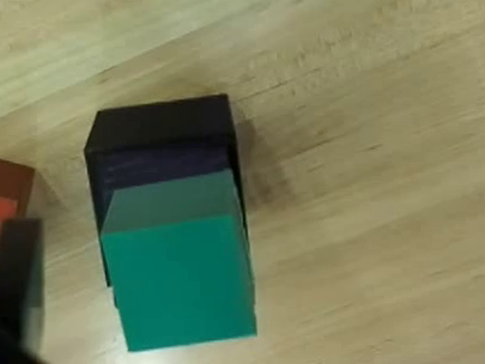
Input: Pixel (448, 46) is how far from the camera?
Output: 43.6 centimeters
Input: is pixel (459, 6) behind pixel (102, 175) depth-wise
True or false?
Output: True
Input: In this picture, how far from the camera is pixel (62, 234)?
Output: 46.2 centimeters
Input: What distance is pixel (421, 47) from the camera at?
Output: 43.5 centimeters
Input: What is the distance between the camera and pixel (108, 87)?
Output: 43.6 centimeters
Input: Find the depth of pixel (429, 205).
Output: 46.4 centimeters
